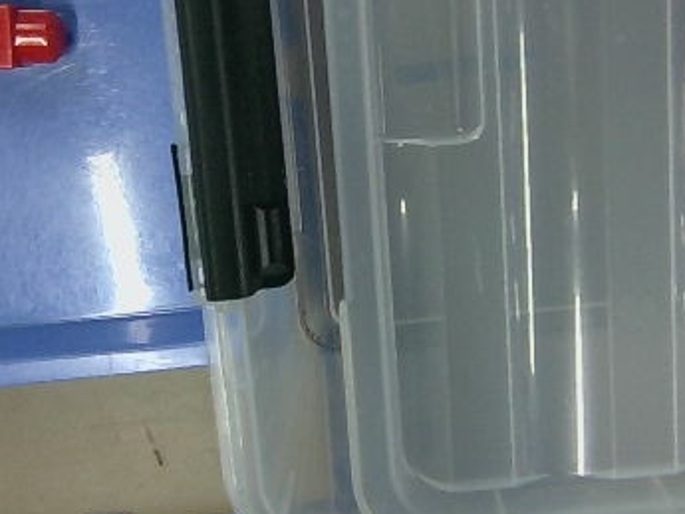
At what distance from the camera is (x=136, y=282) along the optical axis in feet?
1.649

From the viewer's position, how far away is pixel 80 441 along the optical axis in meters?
0.523

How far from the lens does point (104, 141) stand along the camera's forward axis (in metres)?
0.485

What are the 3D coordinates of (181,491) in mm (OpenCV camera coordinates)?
(-91, 132, 532)

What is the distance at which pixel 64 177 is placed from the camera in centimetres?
48.9

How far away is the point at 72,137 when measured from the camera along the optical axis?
48.5 cm

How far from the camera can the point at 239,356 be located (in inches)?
13.27

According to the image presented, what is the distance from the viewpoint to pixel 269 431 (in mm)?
353

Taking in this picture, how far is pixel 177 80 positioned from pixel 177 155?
0.092ft

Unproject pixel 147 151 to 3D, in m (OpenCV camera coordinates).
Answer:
(-0.104, -0.056, 0.487)

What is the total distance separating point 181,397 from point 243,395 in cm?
18.9

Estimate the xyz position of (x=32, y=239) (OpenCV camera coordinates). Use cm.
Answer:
(-16.6, -1.0, 49.5)

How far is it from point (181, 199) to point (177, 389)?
21.2 centimetres

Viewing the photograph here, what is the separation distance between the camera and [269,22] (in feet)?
1.038

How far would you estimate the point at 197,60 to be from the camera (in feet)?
1.008
